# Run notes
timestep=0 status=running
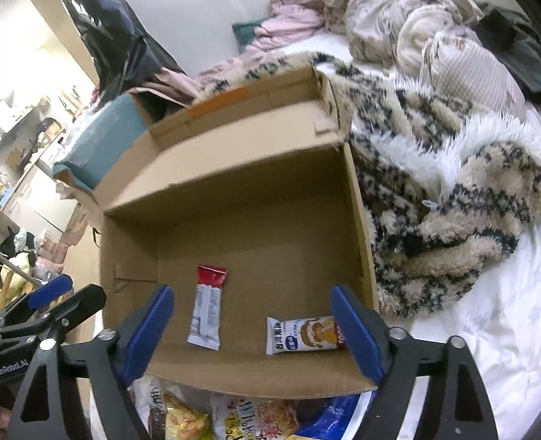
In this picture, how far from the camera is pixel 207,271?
About 10.6 inches

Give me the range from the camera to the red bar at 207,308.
About 9.9 inches

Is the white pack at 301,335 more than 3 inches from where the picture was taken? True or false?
True

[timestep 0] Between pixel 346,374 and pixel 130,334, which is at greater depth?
Pixel 346,374

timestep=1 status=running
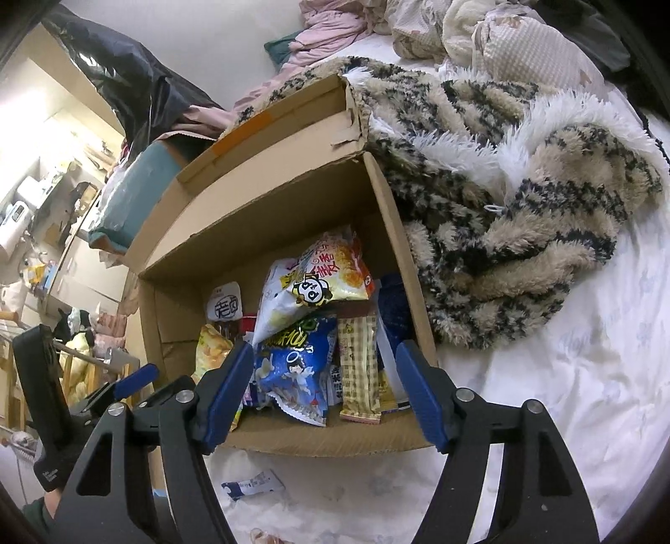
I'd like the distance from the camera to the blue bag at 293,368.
About 7.5 inches

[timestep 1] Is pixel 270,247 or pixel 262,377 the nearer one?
Pixel 262,377

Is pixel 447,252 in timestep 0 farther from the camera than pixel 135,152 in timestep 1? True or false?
False

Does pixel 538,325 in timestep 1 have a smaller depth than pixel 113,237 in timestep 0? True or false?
True

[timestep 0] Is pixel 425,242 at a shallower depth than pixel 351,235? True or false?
True

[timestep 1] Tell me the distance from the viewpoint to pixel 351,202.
About 8.1 inches

